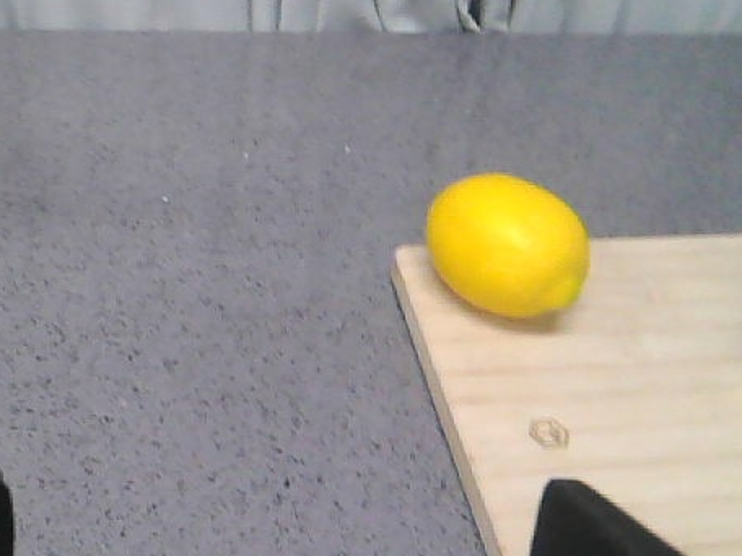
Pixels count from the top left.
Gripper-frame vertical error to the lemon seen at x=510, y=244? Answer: It's 0.036 meters down.
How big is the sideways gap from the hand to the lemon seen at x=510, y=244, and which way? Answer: Estimate: 0.113 meters right.
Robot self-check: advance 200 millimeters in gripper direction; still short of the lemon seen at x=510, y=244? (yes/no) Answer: Yes.
